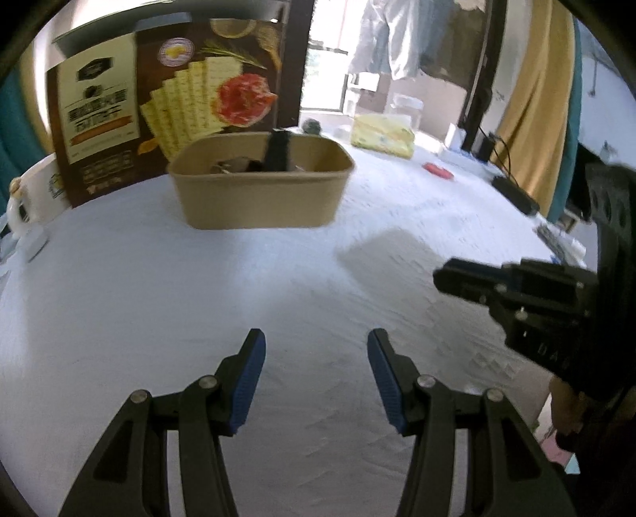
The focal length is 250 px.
1. If I'm looking through this camera, how far away is pixel [383, 291]? Reply in plain English.
Pixel [383, 291] appears at a camera distance of 17.7 centimeters.
2. If I'm looking through this camera, how far away is pixel [119, 198]? Reply in plain English.
Pixel [119, 198] appears at a camera distance of 22.5 centimeters.
3. If I'm looking through this camera, how far away is pixel [307, 446]? Reply in plain English.
Pixel [307, 446] appears at a camera distance of 10.0 centimeters.
4. If I'm looking through this camera, how far away is pixel [354, 84]? Reply in plain English.
Pixel [354, 84] appears at a camera distance of 174.4 centimeters.
5. If I'm looking through this camera, how far away is pixel [347, 292]? Reply in plain English.
Pixel [347, 292] appears at a camera distance of 17.3 centimeters.
